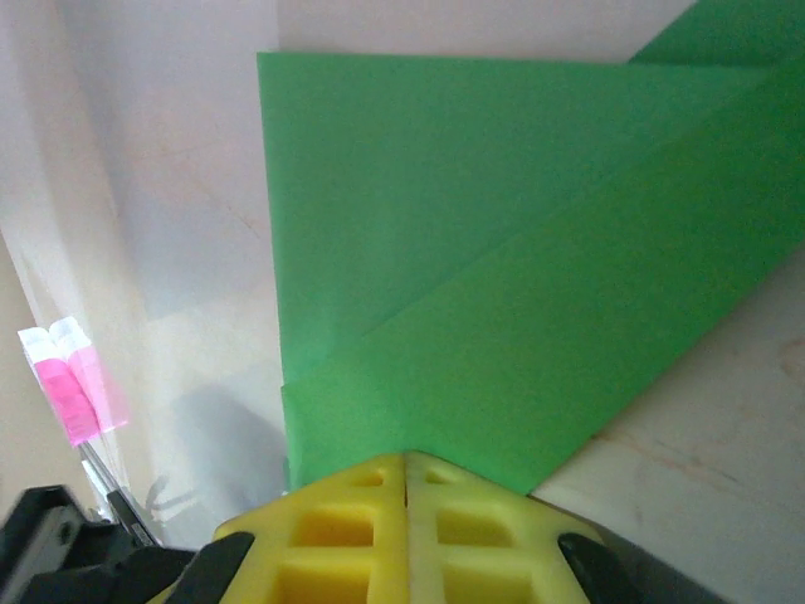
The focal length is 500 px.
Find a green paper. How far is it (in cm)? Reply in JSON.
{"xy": [415, 214], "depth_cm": 7.3}
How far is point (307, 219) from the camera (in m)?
0.094
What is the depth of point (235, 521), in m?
0.067
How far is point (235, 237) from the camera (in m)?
0.120
